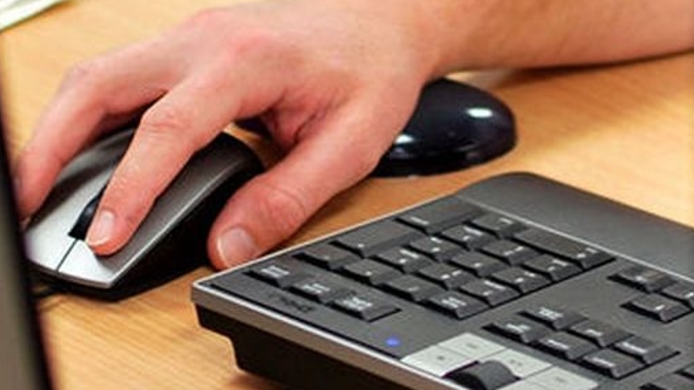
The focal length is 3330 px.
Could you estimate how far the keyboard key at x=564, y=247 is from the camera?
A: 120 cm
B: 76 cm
A
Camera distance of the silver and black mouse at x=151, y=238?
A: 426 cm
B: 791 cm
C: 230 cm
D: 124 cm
D
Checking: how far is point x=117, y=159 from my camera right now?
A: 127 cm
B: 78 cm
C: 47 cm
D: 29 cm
A
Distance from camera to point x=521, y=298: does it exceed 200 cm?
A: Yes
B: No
B
